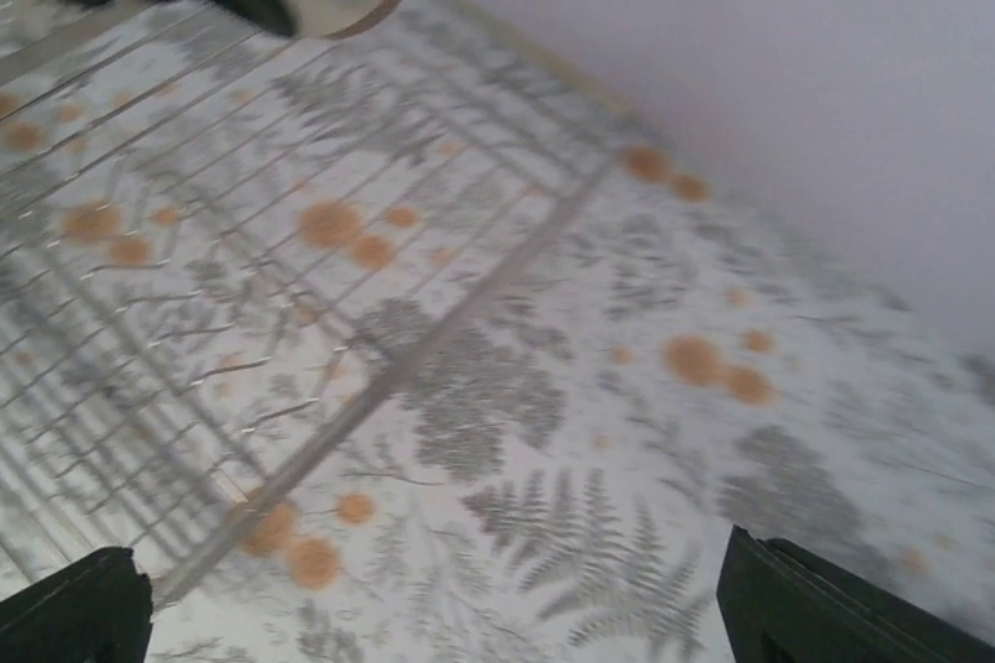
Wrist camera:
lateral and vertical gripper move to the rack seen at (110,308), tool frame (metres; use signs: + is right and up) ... (-0.23, -0.08)
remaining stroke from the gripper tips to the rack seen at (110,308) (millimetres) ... 321
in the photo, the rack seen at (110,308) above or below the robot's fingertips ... above
